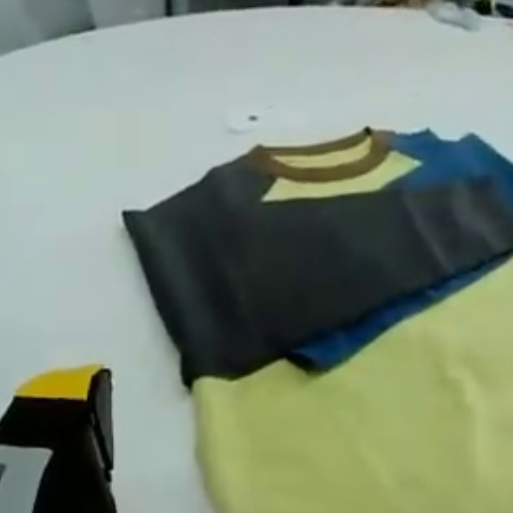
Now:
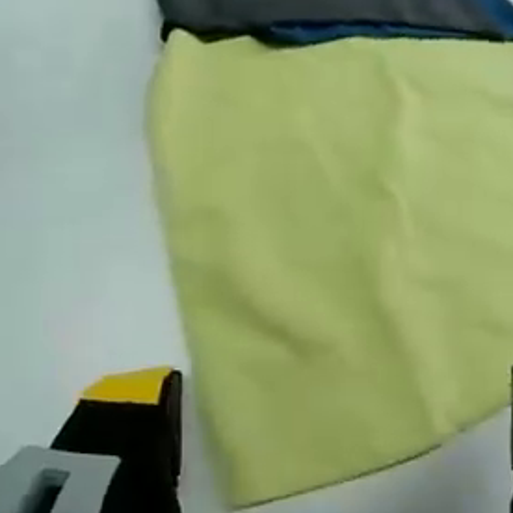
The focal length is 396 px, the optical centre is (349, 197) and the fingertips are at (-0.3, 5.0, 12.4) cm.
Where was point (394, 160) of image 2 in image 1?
[476, 485]
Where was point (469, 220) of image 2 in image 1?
out of view
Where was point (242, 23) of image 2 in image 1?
[270, 344]
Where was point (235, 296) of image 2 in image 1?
out of view
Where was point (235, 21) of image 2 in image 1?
[261, 343]
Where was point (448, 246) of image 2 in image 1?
out of view
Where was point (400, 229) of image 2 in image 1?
out of view
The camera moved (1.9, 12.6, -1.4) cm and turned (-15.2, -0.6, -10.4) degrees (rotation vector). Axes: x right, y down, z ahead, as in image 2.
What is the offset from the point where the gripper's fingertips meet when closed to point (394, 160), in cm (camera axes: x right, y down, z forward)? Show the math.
Match in image 1: (476, 485)
Lens distortion: too large to triangulate
Depth ≈ 19.6 cm
Right of the camera = (x - centre x) · depth / focal length = (394 - 349) · 19.6 / 396 = 2.2 cm
Down from the camera = (y - centre y) · depth / focal length = (160 - 197) · 19.6 / 396 = -1.8 cm
Offset = (right, down, depth) - fingertips = (2.2, -1.8, 19.6) - (-0.3, 5.0, 12.4) = (2.5, -6.8, 7.2) cm
Between the fingers? no
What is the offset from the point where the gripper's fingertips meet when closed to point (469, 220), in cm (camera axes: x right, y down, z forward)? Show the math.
Match in image 1: out of view, so can't triangulate
Depth ≈ 18.7 cm
Right of the camera ≈ 5.9 cm
Down from the camera ≈ 1.1 cm
Offset = (right, down, depth) - fingertips = (5.9, 1.1, 18.7) - (-0.3, 5.0, 12.4) = (6.2, -3.9, 6.3) cm
Between the fingers? no
